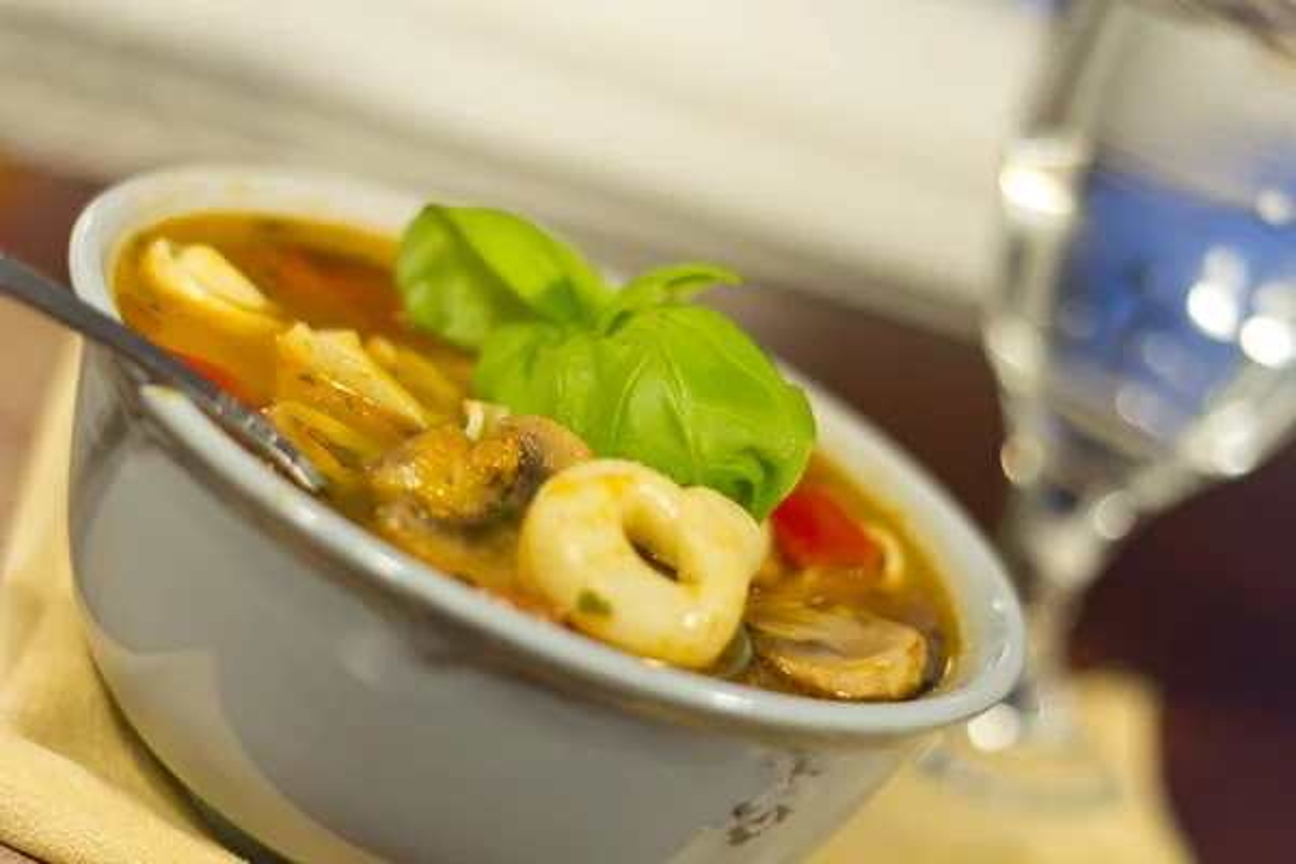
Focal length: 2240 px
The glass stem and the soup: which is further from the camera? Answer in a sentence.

From the camera's viewpoint, the farther of the glass stem and the soup is the glass stem.

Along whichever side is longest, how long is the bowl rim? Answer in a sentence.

In real life, the bowl rim is about 0.118 m long.

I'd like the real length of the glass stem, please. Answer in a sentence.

The maximum extent of the glass stem is roughly 0.056 m.

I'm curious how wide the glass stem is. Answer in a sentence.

The glass stem measures 0.014 m across.

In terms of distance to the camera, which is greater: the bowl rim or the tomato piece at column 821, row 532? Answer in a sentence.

In terms of distance to the camera, between the bowl rim and the tomato piece at column 821, row 532 the larger belongs to the tomato piece.

